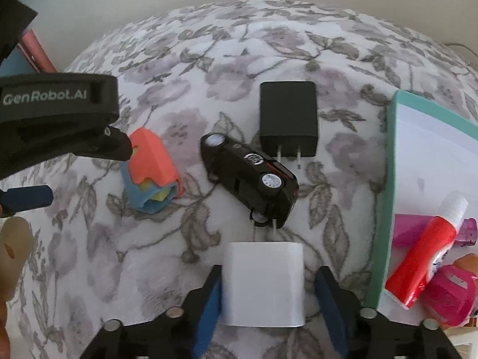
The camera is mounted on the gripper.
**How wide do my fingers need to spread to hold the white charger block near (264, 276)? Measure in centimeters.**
4.0 centimeters

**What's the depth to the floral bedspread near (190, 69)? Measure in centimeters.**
20.5 centimeters

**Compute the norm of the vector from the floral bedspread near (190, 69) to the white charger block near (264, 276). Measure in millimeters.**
236 millimeters

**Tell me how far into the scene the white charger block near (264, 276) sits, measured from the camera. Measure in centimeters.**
10.3 centimeters

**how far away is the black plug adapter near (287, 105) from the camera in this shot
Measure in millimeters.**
137 millimeters

